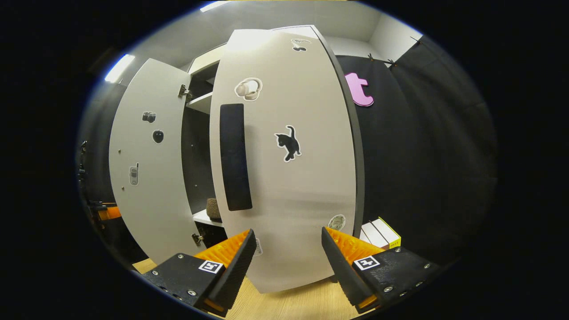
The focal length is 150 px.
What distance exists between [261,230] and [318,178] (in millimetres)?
135

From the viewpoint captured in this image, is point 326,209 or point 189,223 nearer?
point 326,209

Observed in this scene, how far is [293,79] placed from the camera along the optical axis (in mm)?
205

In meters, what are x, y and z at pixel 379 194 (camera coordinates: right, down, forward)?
(0.484, 0.177, 0.598)

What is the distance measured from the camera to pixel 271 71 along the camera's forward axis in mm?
205

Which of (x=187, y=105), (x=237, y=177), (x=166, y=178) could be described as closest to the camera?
(x=237, y=177)

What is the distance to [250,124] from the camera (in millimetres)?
205

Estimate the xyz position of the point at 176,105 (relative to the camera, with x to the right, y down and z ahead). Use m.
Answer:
(-0.372, -0.225, 0.335)

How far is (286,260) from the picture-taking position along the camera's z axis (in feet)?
0.71

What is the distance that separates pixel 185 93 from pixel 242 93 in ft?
1.20

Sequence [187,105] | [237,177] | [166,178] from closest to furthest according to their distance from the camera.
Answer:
[237,177] → [166,178] → [187,105]

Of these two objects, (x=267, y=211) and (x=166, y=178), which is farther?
(x=166, y=178)

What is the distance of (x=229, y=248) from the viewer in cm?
9.6

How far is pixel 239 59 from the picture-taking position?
0.679 ft

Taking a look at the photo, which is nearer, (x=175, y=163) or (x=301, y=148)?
(x=301, y=148)

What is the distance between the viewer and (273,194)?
208 mm

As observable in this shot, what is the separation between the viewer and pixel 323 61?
0.671 ft

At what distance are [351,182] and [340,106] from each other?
0.14 meters

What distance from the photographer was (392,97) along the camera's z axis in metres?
0.61

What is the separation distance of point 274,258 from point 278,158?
22.0 cm

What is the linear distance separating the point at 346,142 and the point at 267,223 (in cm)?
19.3

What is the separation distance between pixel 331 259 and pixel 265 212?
0.14 metres

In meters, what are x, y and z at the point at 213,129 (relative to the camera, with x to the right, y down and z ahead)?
(-0.119, -0.064, 0.208)
